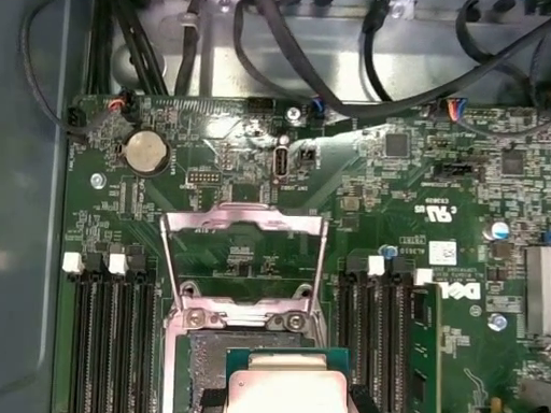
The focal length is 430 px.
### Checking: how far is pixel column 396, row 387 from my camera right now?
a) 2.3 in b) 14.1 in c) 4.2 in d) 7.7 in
d

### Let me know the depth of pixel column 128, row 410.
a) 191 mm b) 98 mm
a

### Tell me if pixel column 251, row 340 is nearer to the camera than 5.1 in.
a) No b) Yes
a

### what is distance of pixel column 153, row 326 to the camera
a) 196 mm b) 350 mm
a

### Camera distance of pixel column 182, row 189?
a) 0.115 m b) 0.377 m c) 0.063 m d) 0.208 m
d

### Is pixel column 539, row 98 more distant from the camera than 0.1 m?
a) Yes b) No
a

